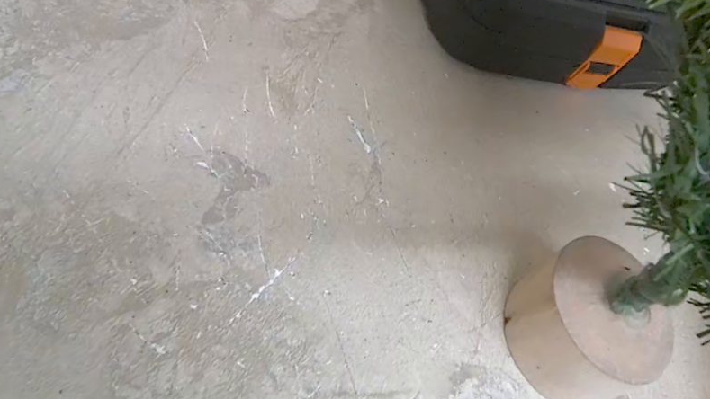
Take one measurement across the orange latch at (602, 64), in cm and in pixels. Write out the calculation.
Actual size ~ 5.0 cm
Edges: (585, 88), (628, 31)
Apparent size = sqrt((628 - 585)**2 + (88 - 31)**2) = 71 px
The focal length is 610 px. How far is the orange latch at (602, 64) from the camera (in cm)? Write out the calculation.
Distance from the camera = focal length * actual size / apparent size = 610 * 5.0 / 71 = 43.0 cm
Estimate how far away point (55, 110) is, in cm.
29.3
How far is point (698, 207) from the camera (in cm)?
16.0
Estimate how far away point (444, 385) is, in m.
0.308
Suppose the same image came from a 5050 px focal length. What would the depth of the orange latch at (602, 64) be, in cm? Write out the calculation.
Distance from the camera = focal length * actual size / apparent size = 5050 * 5.0 / 71 = 355.6 cm
